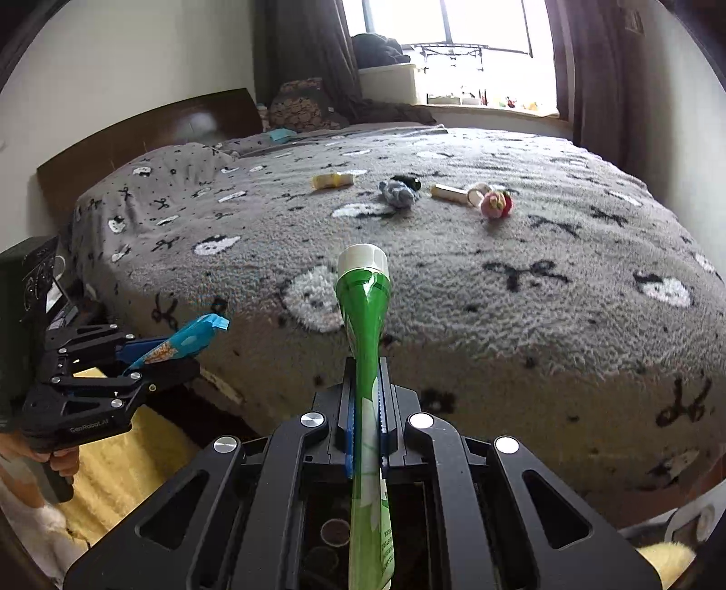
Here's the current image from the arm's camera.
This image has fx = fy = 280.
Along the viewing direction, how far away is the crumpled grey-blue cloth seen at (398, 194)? 14.3 inches.
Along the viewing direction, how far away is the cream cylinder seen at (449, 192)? 15.3 inches.
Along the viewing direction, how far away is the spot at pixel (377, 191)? 17.9 inches.
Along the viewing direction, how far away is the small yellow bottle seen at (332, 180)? 20.2 inches.
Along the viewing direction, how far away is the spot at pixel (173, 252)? 16.5 inches.
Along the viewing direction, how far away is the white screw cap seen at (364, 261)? 5.3 inches.
